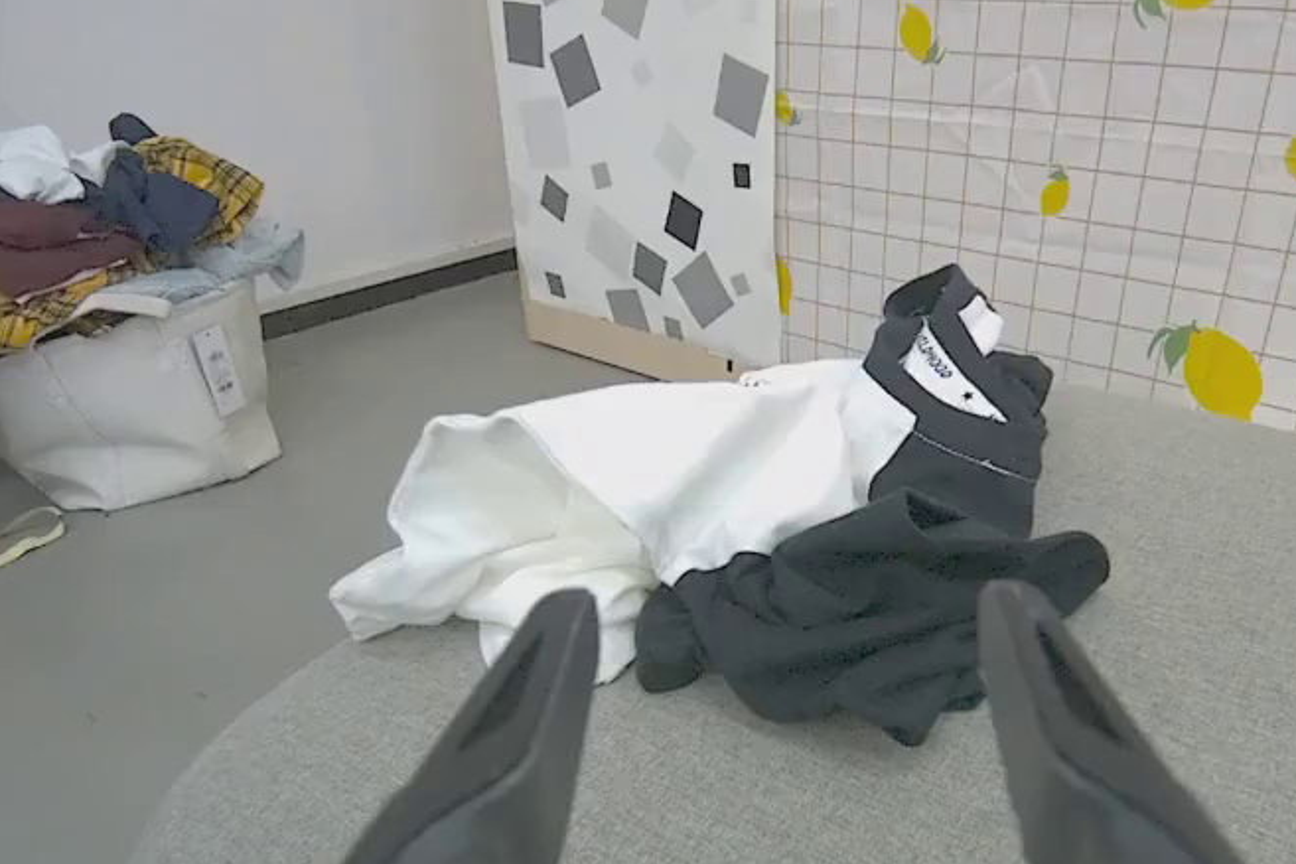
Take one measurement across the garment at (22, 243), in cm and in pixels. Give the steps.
Real size ≈ 10.2 cm
Opposite edges: (17, 299), (26, 202)
Size in the image = sqrt((26 - 17)^2 + (299 - 202)^2) = 97 px
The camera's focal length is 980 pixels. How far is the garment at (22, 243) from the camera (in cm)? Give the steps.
Depth = focal length * real size / size in the image = 980 * 10.2 / 97 = 103.1 cm
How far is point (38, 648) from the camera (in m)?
0.967
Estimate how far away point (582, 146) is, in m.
1.374
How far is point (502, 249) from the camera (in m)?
2.014
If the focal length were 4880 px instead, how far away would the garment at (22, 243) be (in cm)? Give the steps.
Depth = focal length * real size / size in the image = 4880 * 10.2 / 97 = 513.2 cm
